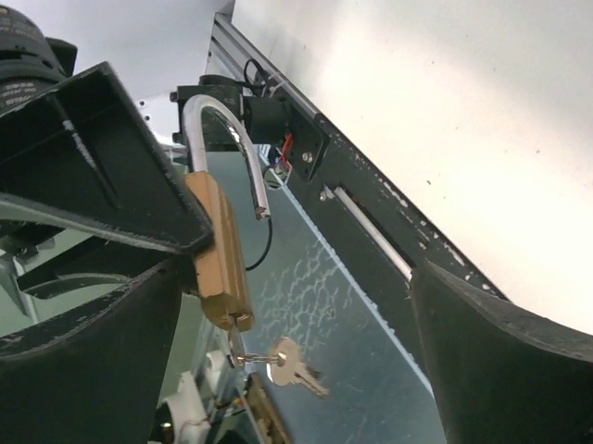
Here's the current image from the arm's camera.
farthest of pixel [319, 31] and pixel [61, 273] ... Pixel [319, 31].
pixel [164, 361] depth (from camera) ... 0.13m.
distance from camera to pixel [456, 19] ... 0.33m.
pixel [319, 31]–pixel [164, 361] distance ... 0.46m.
